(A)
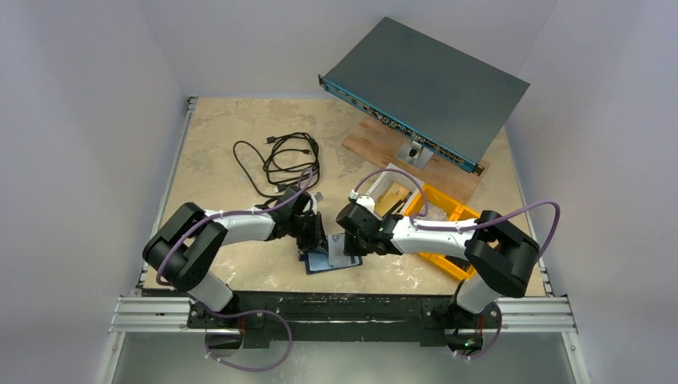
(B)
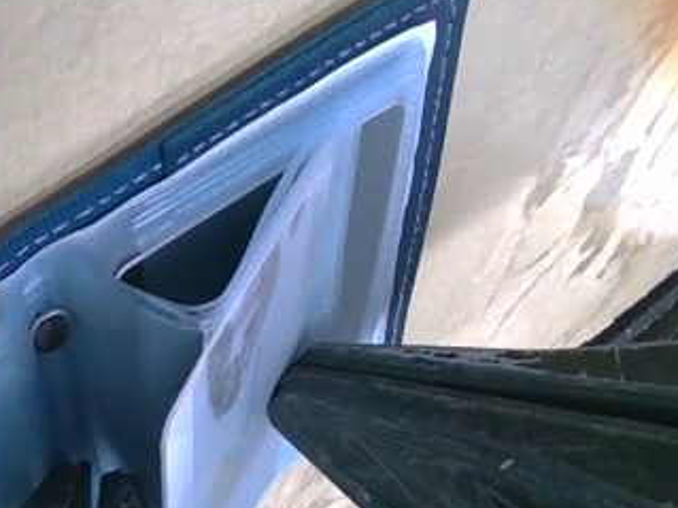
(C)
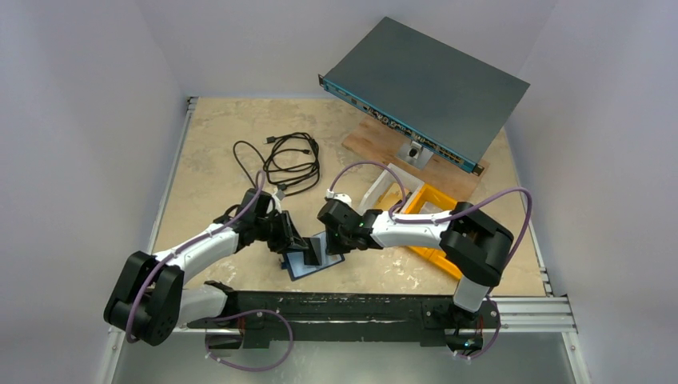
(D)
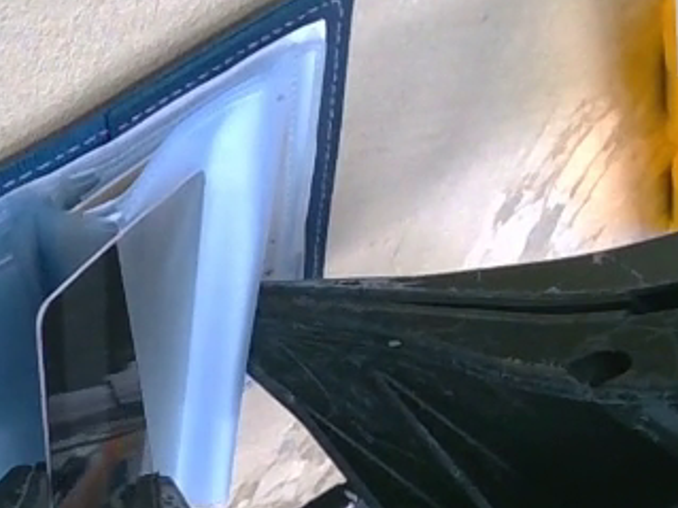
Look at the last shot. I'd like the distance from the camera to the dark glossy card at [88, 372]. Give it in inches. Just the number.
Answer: 6.3
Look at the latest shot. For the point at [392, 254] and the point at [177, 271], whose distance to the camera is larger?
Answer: point at [392, 254]
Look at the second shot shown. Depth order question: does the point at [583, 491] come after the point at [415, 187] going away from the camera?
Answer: no
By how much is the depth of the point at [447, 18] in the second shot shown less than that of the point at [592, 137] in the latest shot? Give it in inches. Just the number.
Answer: 7.8
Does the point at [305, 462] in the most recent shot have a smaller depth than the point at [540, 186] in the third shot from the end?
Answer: no
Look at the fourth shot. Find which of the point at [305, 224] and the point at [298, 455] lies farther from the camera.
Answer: point at [298, 455]
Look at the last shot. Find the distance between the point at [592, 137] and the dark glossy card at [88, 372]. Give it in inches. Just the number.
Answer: 9.7
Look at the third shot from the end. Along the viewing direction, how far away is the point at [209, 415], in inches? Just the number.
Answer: 5.8
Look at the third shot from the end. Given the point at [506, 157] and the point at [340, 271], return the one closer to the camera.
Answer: point at [340, 271]
